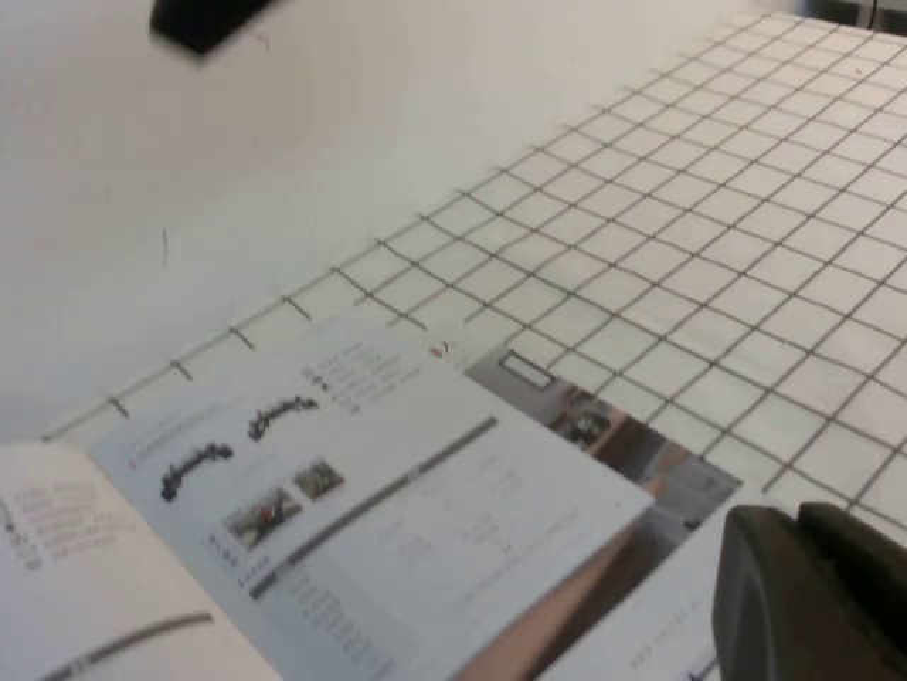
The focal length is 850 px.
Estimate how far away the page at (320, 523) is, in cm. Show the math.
Actual span ≈ 20.8 cm
Opposite edges: (223, 608), (479, 387)
Span in pixels = sqrt((479 - 223)^2 + (608 - 387)^2) = 338 px
Depth = focal length * actual span / span in pixels = 850 * 20.8 / 338 = 52.3 cm
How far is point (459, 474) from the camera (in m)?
0.507
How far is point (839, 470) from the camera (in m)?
0.491
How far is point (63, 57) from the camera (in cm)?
47.3
